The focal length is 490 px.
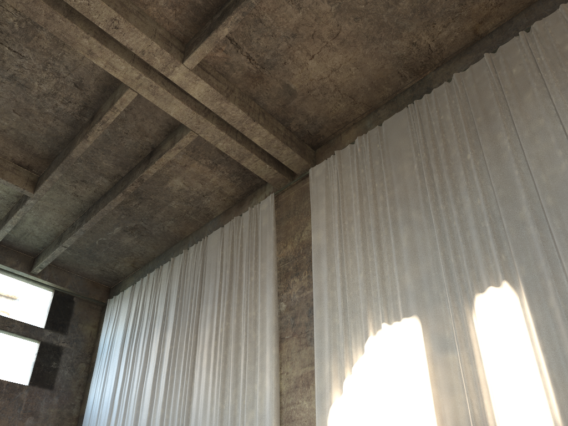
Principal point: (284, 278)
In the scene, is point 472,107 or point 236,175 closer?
point 472,107

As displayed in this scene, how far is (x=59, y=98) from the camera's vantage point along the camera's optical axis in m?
9.92

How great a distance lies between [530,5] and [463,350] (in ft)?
20.1

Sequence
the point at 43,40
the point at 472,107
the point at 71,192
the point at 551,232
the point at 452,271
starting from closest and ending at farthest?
the point at 551,232
the point at 452,271
the point at 472,107
the point at 43,40
the point at 71,192

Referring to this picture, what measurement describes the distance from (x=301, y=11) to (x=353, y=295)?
4970mm

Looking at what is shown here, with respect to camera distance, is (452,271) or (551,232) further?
(452,271)

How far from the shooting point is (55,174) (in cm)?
1105

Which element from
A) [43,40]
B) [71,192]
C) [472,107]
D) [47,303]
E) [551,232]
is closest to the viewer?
[551,232]

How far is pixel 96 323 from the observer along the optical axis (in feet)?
52.8

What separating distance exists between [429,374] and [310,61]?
6131mm

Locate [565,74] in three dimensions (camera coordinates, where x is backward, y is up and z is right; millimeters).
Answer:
(-7123, 2985, 4113)

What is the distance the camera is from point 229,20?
7946 mm

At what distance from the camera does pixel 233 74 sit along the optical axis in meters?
9.44

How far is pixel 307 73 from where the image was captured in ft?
30.9

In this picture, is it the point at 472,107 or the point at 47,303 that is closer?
the point at 472,107

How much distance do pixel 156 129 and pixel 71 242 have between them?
4.66 m

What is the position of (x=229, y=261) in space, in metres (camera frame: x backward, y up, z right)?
(-11.56, 0.41, -1.28)

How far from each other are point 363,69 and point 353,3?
1312mm

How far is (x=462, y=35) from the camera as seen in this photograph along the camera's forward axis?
8740mm

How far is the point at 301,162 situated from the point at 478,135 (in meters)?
3.96

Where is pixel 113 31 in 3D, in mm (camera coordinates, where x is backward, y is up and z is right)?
(-8112, 4120, -2838)

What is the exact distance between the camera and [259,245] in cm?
1097

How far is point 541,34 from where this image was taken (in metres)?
7.66
